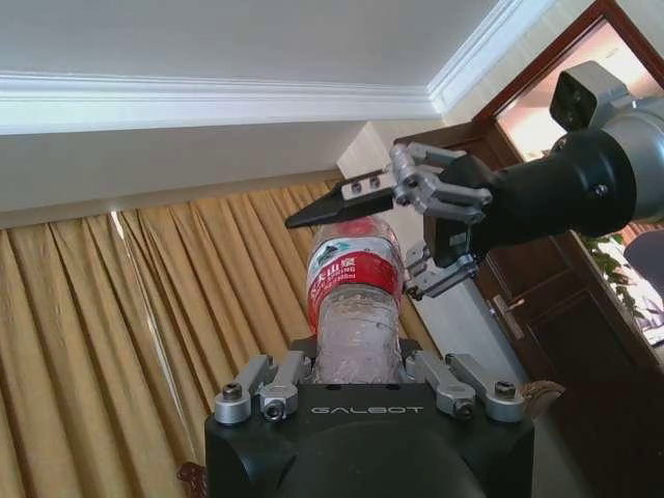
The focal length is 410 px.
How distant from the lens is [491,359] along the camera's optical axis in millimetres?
2149

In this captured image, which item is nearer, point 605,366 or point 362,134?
point 605,366

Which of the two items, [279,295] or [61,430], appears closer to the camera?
[61,430]

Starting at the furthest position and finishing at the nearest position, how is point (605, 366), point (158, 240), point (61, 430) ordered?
1. point (158, 240)
2. point (605, 366)
3. point (61, 430)

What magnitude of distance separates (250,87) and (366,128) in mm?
761

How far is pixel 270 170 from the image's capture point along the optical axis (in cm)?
255.0

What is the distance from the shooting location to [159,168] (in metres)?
2.017

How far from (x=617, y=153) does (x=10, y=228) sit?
2511 millimetres

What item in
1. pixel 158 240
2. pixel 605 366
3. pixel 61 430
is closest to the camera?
pixel 61 430

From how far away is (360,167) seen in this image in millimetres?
2597

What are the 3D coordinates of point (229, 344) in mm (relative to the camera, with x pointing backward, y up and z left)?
(-2313, -514, 589)

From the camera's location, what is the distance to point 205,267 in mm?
2453

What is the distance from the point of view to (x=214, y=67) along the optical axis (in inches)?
73.72

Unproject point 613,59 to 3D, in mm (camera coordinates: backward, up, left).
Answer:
(-2147, 1033, -1485)

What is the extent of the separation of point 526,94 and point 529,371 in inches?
65.49

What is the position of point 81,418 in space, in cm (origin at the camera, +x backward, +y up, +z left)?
(-180.9, -73.5, 112.7)

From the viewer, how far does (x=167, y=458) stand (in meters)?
1.869

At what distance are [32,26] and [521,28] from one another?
2.467 metres

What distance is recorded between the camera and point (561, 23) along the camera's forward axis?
2.301 meters

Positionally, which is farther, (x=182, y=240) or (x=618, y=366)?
(x=182, y=240)

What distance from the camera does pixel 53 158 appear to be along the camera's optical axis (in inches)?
63.90

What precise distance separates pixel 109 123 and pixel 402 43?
162.2cm

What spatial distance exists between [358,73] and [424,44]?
439mm
